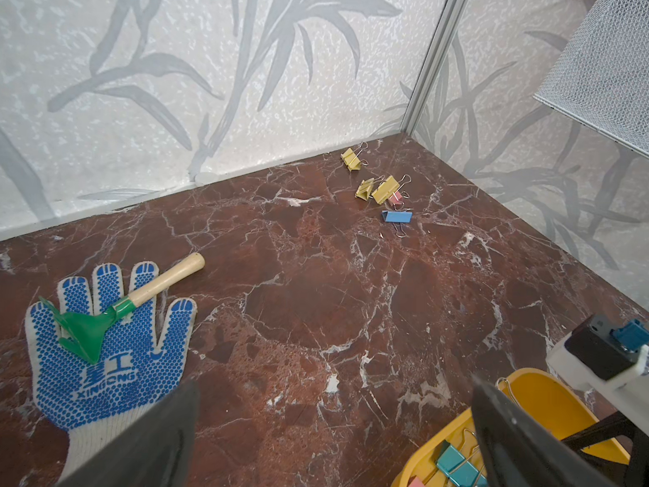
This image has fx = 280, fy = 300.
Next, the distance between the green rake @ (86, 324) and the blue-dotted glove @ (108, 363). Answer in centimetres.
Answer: Just about 5.0 centimetres.
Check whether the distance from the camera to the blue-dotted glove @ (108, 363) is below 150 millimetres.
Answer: No.
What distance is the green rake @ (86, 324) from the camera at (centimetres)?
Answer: Depth: 30.5 centimetres.
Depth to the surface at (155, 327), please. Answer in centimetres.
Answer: That's 32.6 centimetres.
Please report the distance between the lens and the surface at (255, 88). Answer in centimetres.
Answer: Estimated at 48.3 centimetres.
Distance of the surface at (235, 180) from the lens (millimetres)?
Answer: Close to 510 millimetres.
